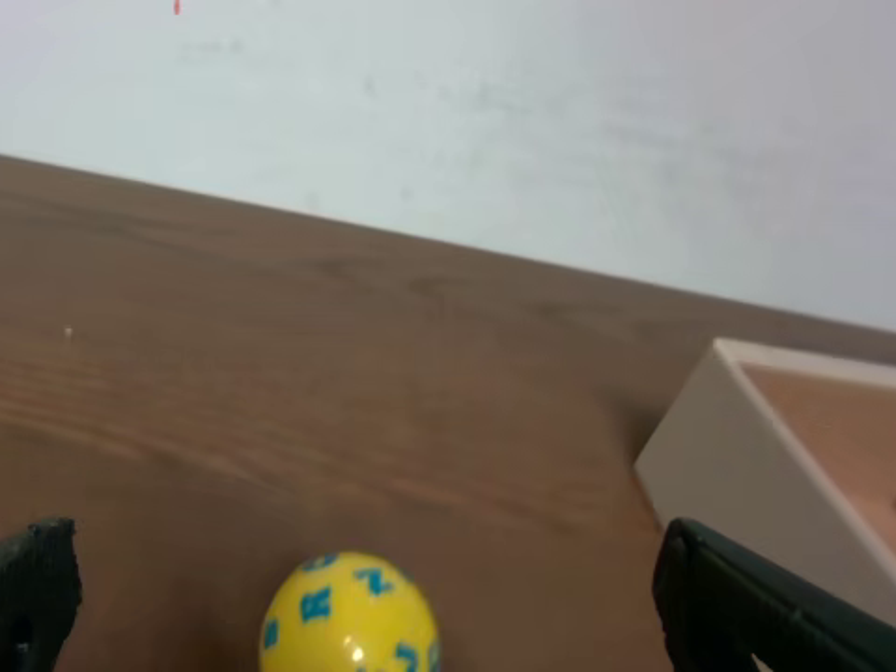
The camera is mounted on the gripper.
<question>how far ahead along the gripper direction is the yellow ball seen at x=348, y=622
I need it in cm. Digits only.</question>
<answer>7.2</answer>
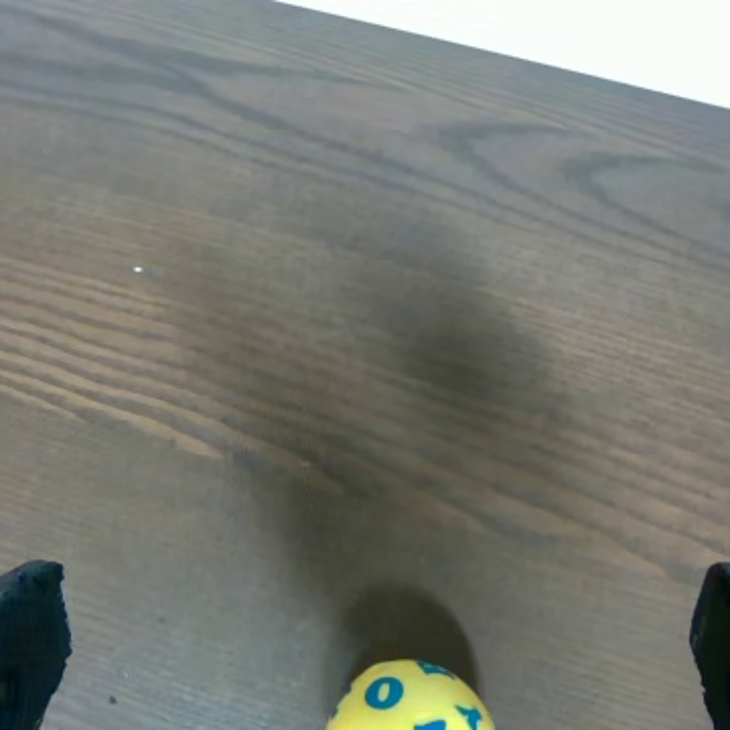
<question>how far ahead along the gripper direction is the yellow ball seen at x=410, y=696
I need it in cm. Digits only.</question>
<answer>8.8</answer>
